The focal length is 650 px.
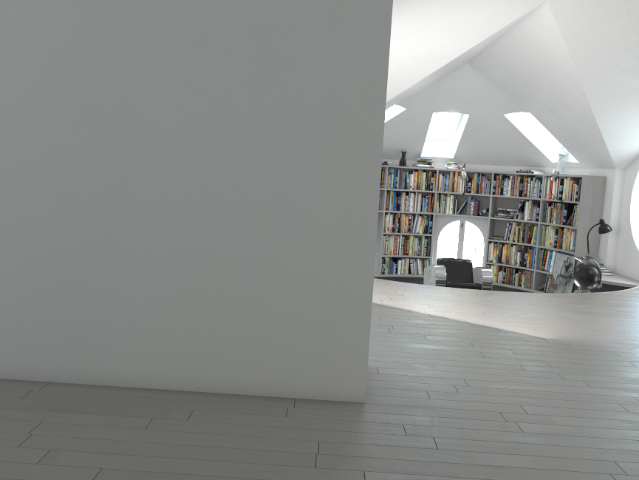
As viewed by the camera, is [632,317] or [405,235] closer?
[632,317]

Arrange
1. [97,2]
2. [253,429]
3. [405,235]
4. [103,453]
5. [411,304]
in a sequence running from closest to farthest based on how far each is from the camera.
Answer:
[103,453]
[253,429]
[97,2]
[411,304]
[405,235]

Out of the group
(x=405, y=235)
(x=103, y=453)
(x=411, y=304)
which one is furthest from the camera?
(x=405, y=235)

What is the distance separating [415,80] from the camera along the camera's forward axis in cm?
744

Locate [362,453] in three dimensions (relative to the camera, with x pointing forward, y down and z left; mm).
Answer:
(2794, 908, -182)

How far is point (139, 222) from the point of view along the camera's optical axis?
3336mm

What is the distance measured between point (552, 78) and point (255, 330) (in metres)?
5.83

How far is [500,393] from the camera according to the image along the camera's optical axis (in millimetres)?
3705

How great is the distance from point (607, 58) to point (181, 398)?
227 inches

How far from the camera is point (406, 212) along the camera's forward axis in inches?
448

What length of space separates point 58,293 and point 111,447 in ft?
3.35

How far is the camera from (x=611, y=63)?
6.91 m

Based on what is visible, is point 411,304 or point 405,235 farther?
point 405,235

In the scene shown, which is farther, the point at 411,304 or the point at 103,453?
the point at 411,304

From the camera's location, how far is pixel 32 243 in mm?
3355

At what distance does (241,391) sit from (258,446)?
0.64 m

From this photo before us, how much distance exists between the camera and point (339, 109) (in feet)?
10.7

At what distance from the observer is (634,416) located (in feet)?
11.4

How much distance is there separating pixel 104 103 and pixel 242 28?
79cm

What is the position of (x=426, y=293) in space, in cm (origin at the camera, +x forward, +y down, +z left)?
(675, 55, -110)

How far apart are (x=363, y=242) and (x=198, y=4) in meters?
1.44

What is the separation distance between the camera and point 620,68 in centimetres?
699

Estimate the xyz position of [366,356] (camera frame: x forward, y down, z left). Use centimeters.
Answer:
(339, 60, -24)
